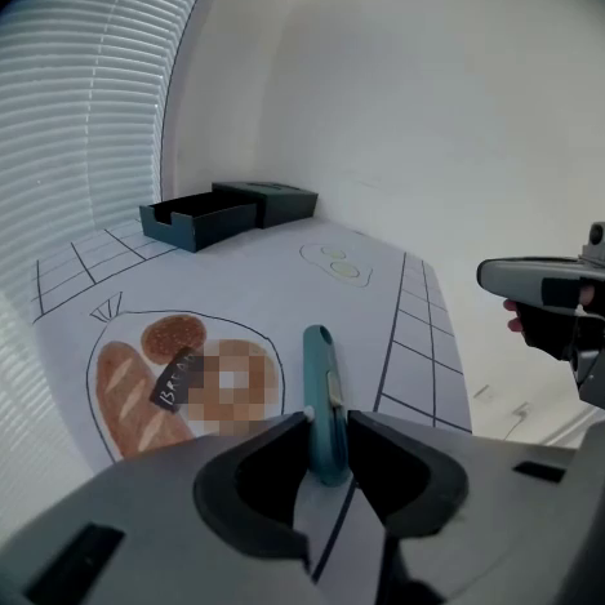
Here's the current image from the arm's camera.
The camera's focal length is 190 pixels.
the slim teal plastic utility knife width, estimated (cm):
2.1
line length the drawn bread bag at (152,381) to the slim teal plastic utility knife at (317,373) (cm):
10.8
the drawn bread bag camera depth (cm):
9.9
